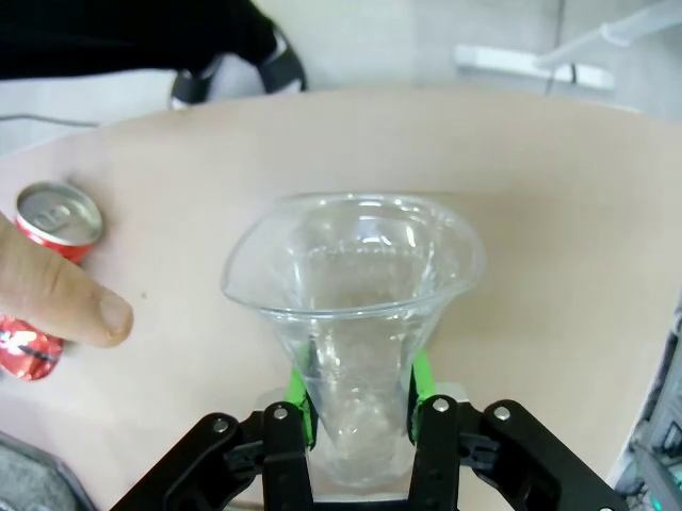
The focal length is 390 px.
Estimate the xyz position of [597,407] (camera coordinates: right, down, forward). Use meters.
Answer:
(0.157, 0.084, 0.188)

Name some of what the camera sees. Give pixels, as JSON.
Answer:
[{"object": "clear plastic cup", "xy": [352, 277]}]

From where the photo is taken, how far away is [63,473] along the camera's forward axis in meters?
0.272

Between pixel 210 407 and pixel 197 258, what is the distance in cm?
9.4

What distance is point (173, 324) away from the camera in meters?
0.202

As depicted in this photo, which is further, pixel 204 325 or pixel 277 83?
pixel 277 83

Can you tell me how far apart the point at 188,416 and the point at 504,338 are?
19.2cm

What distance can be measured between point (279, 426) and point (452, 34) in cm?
102.8

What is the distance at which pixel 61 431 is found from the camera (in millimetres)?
256

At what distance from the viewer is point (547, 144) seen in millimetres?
152

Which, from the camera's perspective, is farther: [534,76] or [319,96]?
[534,76]

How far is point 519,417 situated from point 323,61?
0.989 meters

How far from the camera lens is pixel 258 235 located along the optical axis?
0.176 m

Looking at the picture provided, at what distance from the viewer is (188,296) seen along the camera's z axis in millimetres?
195

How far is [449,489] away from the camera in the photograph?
0.075 m

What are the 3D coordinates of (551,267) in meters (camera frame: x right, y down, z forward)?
(0.103, 0.000, 0.169)

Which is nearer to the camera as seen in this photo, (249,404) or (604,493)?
(604,493)

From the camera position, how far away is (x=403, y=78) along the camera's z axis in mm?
883
